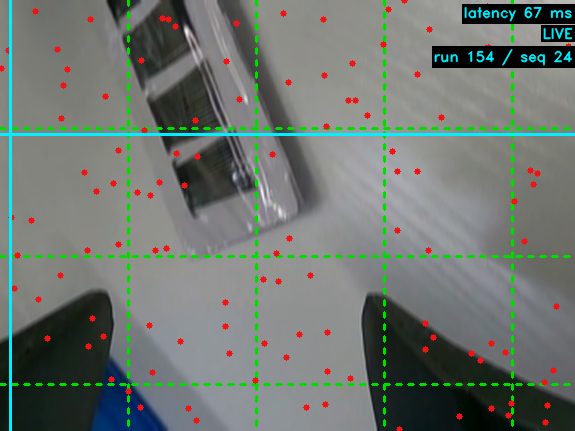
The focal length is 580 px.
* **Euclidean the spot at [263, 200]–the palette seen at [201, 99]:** 4.6 cm
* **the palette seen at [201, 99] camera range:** 22.1 cm
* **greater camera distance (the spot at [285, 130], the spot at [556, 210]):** The spot at [285, 130]
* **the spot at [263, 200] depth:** 21.1 cm
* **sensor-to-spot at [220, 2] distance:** 20.1 cm
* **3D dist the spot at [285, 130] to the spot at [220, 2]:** 5.1 cm
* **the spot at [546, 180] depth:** 14.2 cm
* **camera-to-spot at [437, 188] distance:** 16.2 cm
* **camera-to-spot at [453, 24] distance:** 14.8 cm
